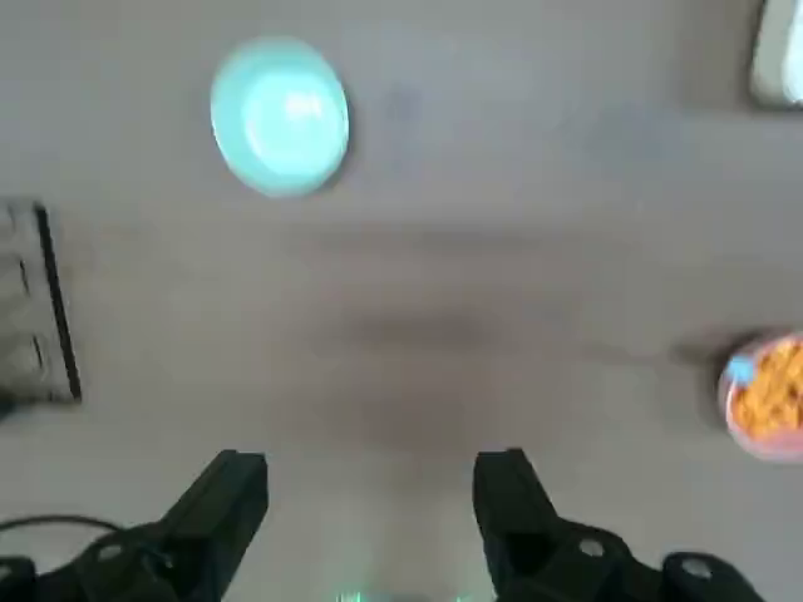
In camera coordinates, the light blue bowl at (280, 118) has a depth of 0.46 metres.
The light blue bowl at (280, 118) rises 0.04 metres from the table.
